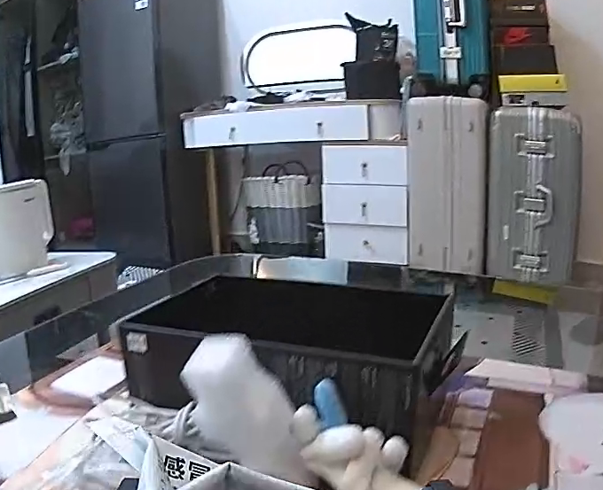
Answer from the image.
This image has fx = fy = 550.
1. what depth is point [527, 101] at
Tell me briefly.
1.85 m or so.
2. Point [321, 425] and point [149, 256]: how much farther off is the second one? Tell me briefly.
The gap is 2.30 m.
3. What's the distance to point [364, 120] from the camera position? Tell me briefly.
2.04 m.
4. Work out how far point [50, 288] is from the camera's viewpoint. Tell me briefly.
Point [50, 288] sits about 1.08 m away.
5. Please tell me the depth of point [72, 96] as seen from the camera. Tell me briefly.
Depth: 2.67 m.
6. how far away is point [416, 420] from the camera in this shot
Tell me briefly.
It's 0.24 m away.
